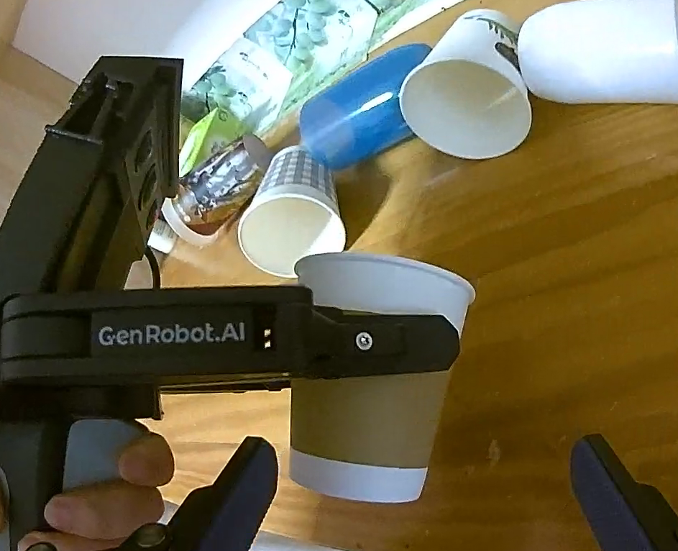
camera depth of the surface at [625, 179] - 0.176 meters.
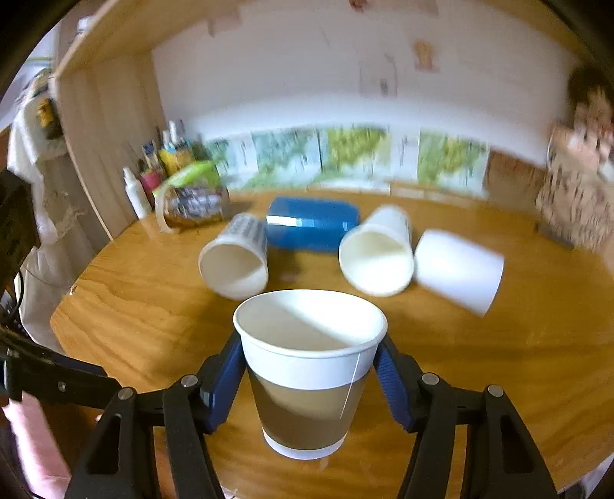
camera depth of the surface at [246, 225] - 0.242 meters.
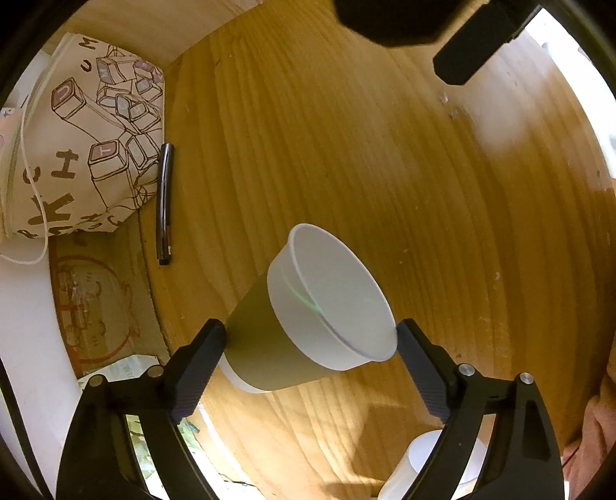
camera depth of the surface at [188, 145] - 0.173 meters.
